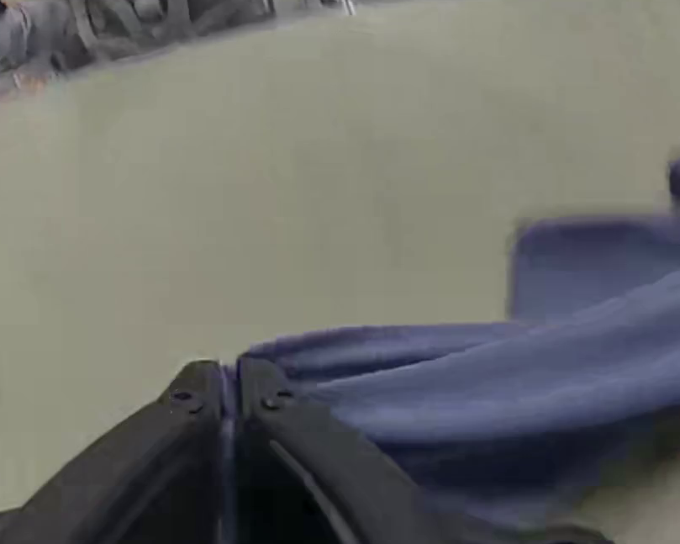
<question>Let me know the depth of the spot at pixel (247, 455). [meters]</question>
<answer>0.10</answer>
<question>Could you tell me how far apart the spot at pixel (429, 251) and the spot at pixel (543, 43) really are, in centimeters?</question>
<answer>46</answer>
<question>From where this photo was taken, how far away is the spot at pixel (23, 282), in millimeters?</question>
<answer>429</answer>
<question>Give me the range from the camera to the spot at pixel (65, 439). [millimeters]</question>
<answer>307</answer>
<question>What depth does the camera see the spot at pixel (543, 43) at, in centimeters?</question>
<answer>64</answer>
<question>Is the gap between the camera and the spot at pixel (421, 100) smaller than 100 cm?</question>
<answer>Yes</answer>
